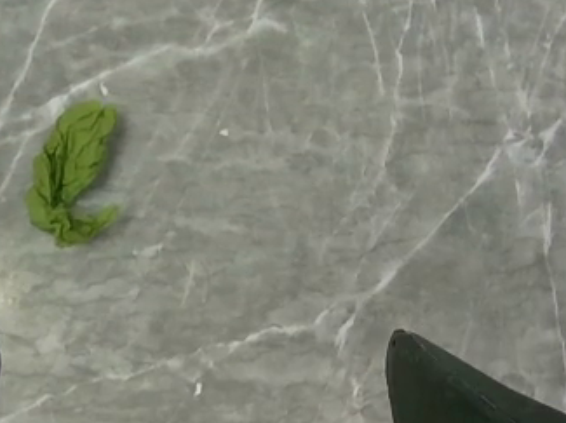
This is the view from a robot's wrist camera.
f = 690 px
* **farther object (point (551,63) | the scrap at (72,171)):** point (551,63)
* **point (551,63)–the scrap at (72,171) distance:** 31 cm
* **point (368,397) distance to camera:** 40 cm
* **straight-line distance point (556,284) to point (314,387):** 16 cm
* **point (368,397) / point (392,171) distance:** 14 cm
